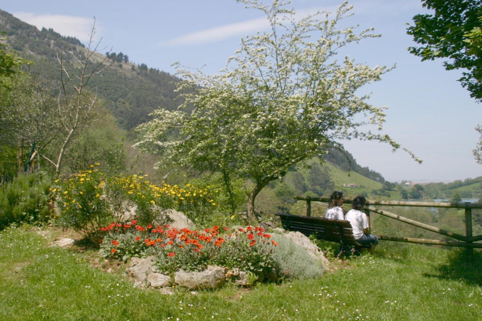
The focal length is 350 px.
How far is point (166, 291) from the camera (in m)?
4.422
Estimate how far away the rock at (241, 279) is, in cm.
486.7
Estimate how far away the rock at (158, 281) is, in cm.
459.0
